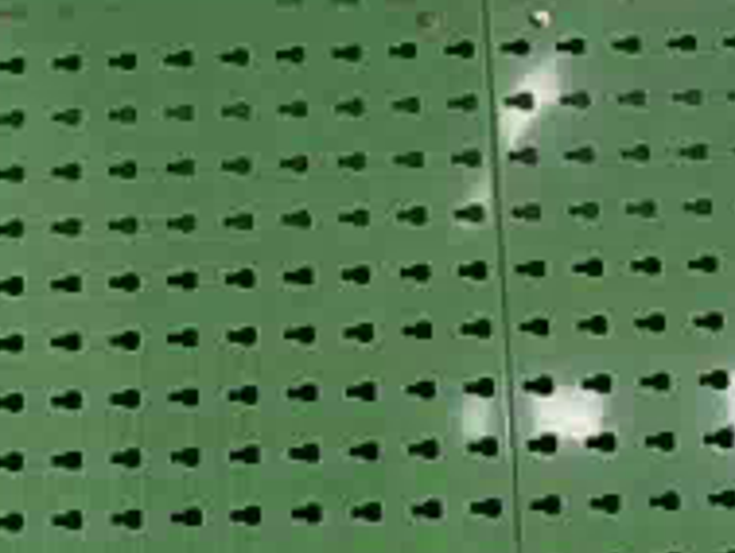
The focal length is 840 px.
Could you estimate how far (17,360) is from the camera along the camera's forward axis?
0.612m

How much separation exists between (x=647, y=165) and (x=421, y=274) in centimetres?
19.4

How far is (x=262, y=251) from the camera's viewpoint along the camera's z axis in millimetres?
646

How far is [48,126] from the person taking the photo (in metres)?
0.649

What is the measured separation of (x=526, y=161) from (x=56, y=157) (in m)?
0.368

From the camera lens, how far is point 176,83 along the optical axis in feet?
2.187

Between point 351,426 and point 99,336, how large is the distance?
0.668 feet

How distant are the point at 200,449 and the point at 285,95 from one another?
285 mm

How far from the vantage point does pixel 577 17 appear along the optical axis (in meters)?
0.703

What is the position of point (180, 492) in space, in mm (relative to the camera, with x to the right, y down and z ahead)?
(-139, 161, 606)

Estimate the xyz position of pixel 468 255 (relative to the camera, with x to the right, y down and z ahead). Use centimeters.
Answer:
(7.5, -1.6, 65.8)

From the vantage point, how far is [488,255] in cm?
65.9

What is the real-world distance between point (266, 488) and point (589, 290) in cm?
28.6

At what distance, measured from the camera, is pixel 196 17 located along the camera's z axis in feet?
2.227

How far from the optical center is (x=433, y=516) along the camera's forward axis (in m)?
0.625

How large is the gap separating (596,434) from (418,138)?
262 millimetres

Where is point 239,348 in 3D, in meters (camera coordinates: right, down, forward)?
(-0.098, 0.055, 0.629)

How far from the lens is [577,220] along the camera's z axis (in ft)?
2.194
